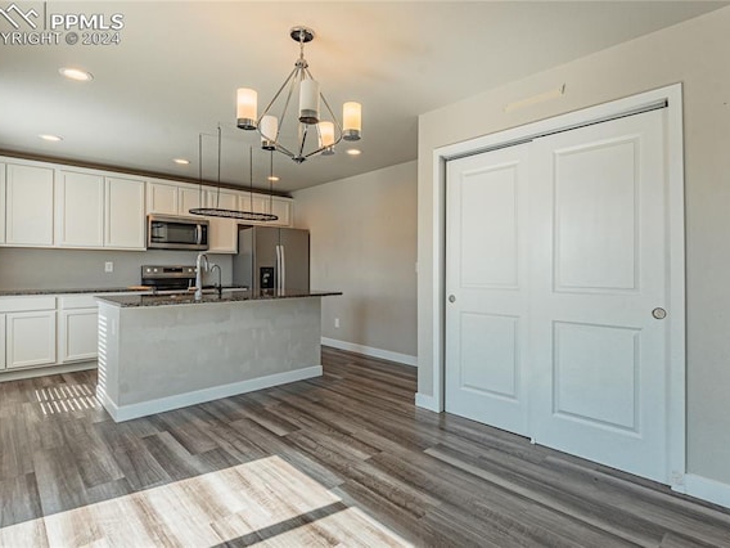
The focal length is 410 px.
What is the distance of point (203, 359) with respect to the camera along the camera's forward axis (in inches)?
143

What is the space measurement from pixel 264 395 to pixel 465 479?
83.0 inches

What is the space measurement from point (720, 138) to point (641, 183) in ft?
1.25

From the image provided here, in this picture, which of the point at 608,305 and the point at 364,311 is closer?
the point at 608,305

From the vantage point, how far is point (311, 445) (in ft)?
8.79

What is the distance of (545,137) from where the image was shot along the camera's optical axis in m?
2.68

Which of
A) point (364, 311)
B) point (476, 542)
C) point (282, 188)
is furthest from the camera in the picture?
point (282, 188)

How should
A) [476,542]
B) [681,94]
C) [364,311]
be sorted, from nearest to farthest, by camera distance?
[476,542]
[681,94]
[364,311]

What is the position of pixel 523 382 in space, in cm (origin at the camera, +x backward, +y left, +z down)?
(-283, -111, 76)

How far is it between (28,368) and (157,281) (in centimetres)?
171

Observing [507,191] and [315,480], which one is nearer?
[315,480]

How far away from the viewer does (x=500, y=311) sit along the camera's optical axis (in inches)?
117

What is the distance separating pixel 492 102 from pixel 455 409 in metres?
2.37

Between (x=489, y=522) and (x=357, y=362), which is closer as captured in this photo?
(x=489, y=522)

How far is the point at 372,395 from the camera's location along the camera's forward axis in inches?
148

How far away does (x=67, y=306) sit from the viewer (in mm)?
4501

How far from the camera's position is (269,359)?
4.05 m

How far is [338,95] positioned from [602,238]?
2047mm

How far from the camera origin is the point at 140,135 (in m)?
3.96

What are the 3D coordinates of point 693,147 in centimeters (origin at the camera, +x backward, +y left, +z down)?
(-207, -170, -66)

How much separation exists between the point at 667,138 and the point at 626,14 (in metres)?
0.67

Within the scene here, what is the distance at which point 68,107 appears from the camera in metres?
3.28

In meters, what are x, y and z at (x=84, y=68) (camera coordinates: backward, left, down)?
(-2.66, 1.80, -1.32)
